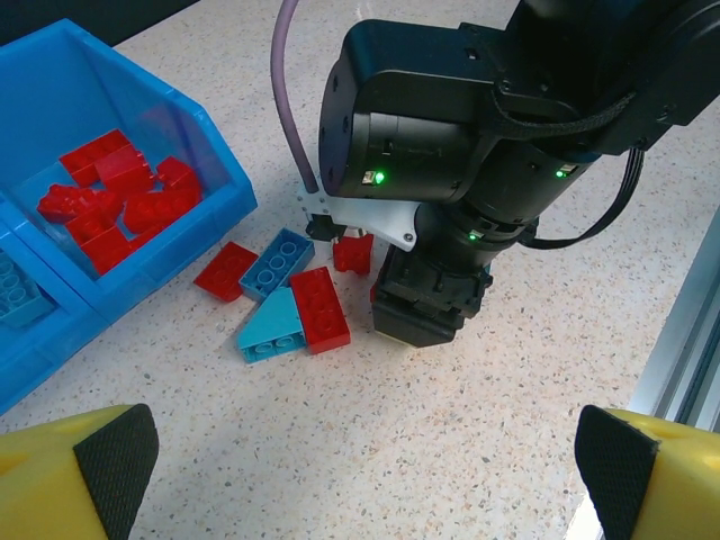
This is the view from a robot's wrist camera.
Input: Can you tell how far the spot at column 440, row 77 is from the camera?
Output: 156 millimeters
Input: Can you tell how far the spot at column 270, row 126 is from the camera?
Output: 486 millimeters
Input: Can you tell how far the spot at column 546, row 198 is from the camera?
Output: 210 millimeters
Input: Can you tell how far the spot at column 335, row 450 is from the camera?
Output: 304 millimeters
